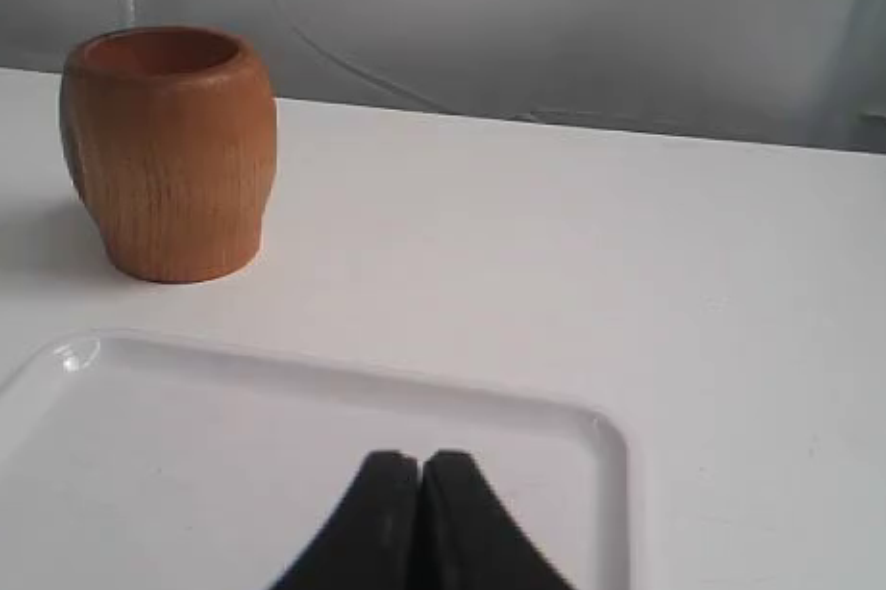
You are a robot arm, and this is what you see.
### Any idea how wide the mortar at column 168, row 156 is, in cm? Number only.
10

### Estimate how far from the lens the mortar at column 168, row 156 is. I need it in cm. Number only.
44

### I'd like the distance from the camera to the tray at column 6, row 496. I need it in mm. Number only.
363

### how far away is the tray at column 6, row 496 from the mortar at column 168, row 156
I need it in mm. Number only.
166

